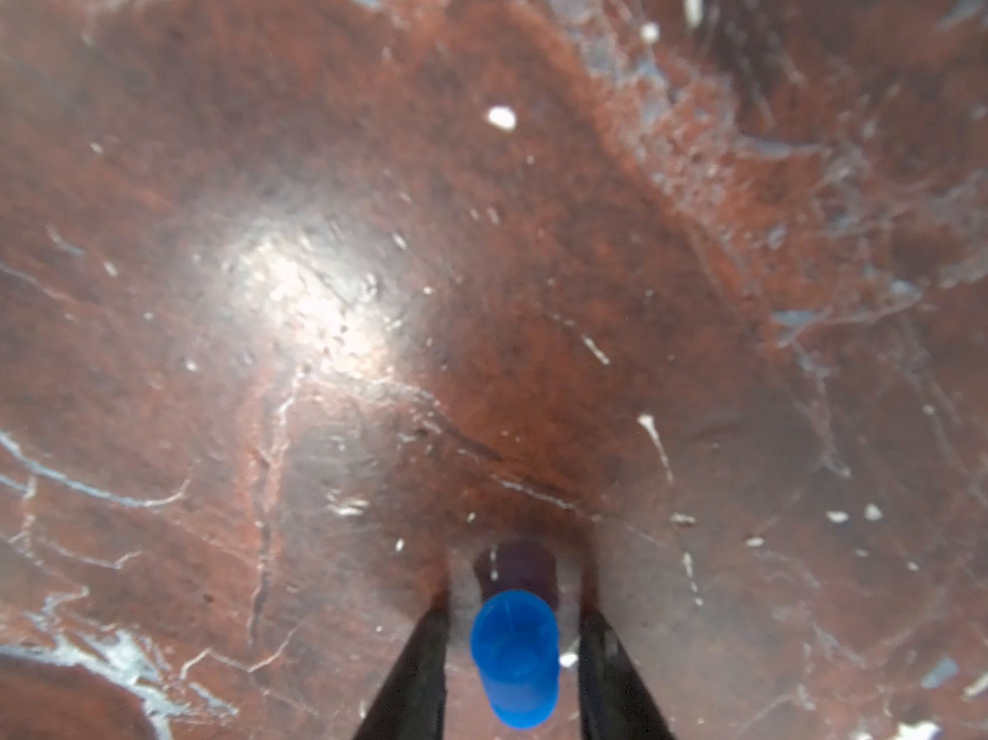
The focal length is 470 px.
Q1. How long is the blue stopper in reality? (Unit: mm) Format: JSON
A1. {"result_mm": 25}

